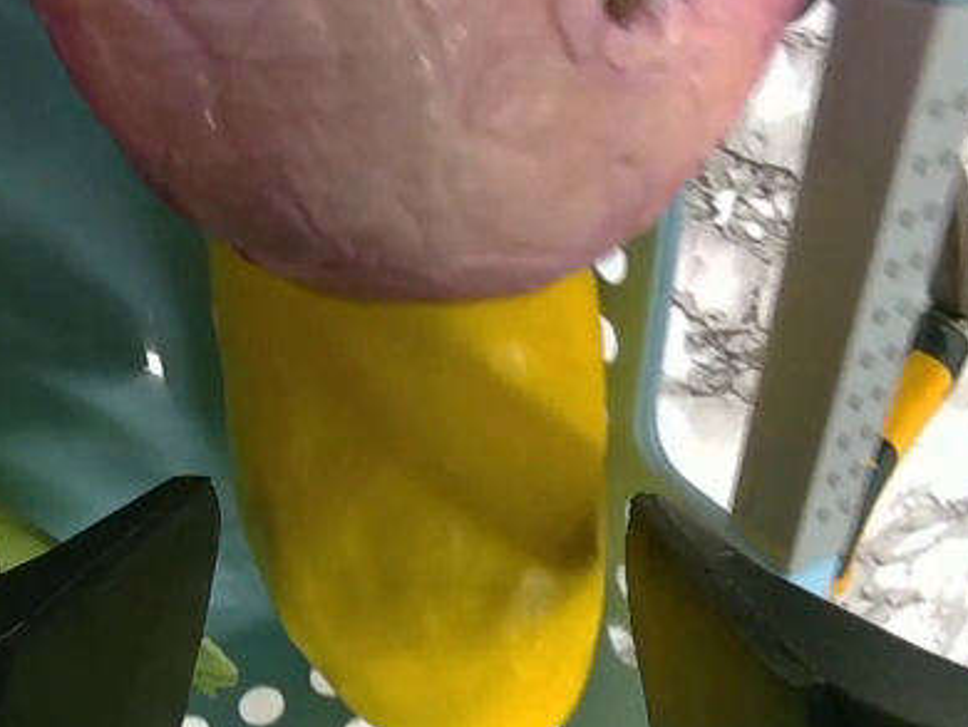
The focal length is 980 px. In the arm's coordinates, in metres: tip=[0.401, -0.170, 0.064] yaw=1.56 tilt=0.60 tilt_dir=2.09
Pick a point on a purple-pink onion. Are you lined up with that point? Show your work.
Purple-pink onion: pixel (398, 3)
Where the gripper would land if lowered vertically: (412, 511)
Error right in the picture ≈ -0.022 m
Error up in the picture ≈ 0.084 m
Picture right, in the arm's axes = (cos(yaw), sin(yaw)) = (cos(1.56), sin(1.56)) = (0.011, 1.000)
Picture up, in the arm's axes = (-sin(yaw), cos(yaw)) = (-1.000, 0.011)
Move = error right · picture right + error up · picture up = -0.022 · (0.011, 1.000) + 0.084 · (-1.000, 0.011) = (-0.084, -0.021) m
Target = tip + move = (0.401, -0.170) + (-0.084, -0.021) = (0.317, -0.191) m
Length of the move = √((-0.084)² + (-0.021)²) = 0.087 m
Lined up (within 0.02 m)? 0.087 ≥ 0.02, so no
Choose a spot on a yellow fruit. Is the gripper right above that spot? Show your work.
Yellow fruit: pixel (398, 626)
Where the gripper would land if lowered vertically: (412, 511)
Error right in the picture ≈ -0.010 m
Error up in the picture ≈ -0.007 m
Picture right, in the arm's axes = (cos(yaw), sin(yaw)) = (cos(1.56), sin(1.56)) = (0.011, 1.000)
Picture up, in the arm's axes = (-sin(yaw), cos(yaw)) = (-1.000, 0.011)
Move = error right · picture right + error up · picture up = -0.010 · (0.011, 1.000) + (-0.007) · (-1.000, 0.011) = (0.007, -0.010) m
Target = tip + move = (0.401, -0.170) + (0.007, -0.010) = (0.408, -0.180) m
Length of the move = √(0.007² + (-0.010)²) = 0.012 m
Lined up (within 0.02 m)? 0.012 < 0.02, so yes
